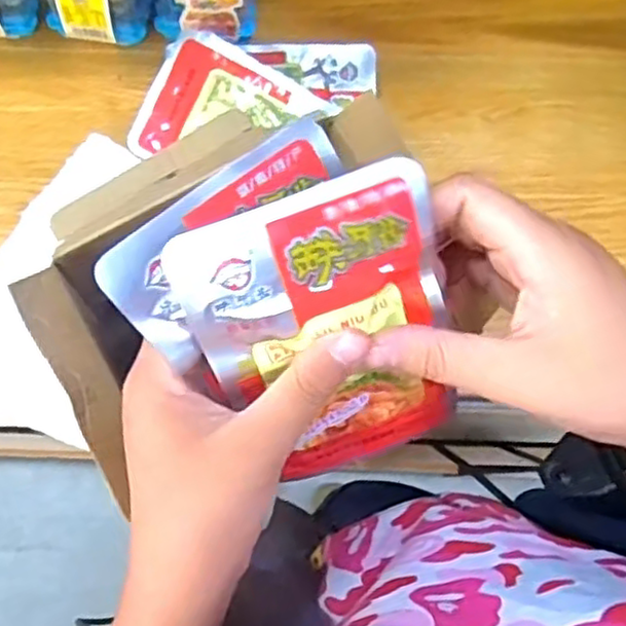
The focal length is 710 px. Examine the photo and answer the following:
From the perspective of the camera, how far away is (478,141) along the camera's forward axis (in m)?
0.509

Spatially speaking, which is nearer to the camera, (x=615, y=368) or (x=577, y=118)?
(x=615, y=368)

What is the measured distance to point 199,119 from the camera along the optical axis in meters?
0.468

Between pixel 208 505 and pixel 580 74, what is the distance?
0.423 meters

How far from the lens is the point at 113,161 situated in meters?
0.459

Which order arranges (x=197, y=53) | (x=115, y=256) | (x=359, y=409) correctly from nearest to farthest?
(x=115, y=256) → (x=359, y=409) → (x=197, y=53)

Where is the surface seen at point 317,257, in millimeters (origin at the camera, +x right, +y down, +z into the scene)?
(1, -19, 241)

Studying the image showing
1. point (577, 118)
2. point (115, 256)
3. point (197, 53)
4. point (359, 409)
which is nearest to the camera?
point (115, 256)

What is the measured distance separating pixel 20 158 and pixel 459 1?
0.332 meters

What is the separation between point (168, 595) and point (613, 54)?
1.552 feet

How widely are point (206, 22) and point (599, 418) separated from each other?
0.370 meters

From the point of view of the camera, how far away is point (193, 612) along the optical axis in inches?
9.81

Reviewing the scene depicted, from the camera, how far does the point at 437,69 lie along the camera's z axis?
521 mm

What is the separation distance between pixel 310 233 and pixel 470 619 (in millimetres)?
140

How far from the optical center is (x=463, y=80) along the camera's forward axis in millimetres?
519

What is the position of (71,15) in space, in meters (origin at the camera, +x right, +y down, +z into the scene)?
(-0.162, -0.198, 0.465)

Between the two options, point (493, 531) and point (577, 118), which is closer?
point (493, 531)

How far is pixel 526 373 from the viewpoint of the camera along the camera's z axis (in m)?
0.247

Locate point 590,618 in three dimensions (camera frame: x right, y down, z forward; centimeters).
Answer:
(8.8, 9.8, 23.5)

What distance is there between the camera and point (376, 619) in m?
0.251

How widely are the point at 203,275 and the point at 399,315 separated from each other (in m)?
0.076

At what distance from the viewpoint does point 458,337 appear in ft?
0.834
